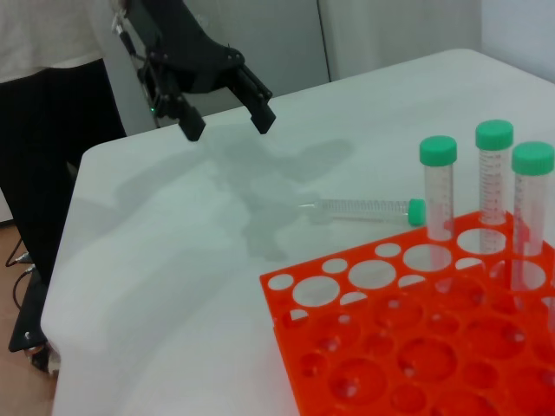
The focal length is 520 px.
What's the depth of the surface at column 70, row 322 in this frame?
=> 45.1cm
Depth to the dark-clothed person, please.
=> 128.9cm
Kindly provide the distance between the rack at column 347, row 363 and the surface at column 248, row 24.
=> 187.7cm
